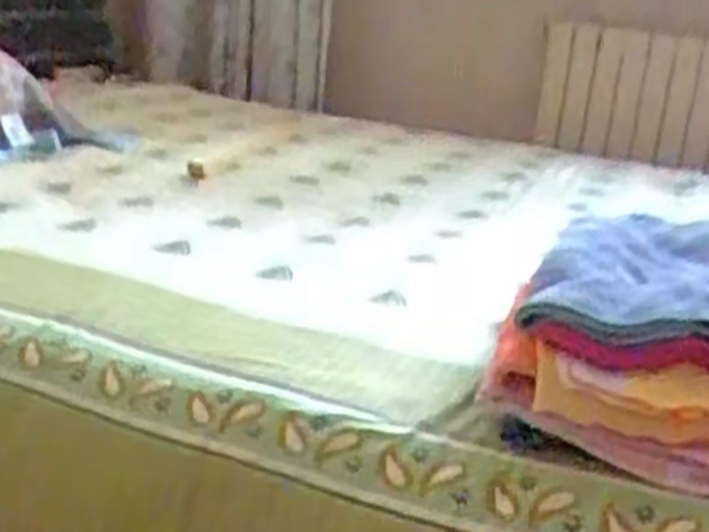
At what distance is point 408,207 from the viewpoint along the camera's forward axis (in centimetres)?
153.0

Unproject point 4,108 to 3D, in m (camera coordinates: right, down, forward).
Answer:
(-0.641, -0.287, 1.850)

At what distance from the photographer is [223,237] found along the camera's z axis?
143.8 cm

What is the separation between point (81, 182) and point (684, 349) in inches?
44.83

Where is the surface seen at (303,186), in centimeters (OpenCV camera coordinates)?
(-8.6, -13.5, 169.7)

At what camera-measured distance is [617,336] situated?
2.769 ft

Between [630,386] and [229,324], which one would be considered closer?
[630,386]

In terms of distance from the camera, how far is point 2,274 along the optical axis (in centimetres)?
117.8

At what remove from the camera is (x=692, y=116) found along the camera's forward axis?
219.1 centimetres

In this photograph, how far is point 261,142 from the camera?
1852mm

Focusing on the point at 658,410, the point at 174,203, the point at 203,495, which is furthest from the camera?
the point at 174,203

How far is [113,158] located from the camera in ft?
5.928

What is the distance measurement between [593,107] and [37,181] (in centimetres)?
110.2

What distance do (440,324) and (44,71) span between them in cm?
92.9

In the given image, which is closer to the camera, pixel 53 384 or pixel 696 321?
pixel 696 321

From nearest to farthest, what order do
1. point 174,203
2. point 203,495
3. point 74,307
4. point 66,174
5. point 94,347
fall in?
1. point 203,495
2. point 94,347
3. point 74,307
4. point 174,203
5. point 66,174

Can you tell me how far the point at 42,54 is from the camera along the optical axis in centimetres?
181.0

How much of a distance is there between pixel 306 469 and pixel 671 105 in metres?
1.545

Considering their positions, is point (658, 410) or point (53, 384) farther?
point (53, 384)

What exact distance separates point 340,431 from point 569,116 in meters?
1.264

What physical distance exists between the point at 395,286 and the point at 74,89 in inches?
38.18

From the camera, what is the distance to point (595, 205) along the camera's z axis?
1.706m

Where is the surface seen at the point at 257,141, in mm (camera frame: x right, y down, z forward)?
(-180, -231, 1858)
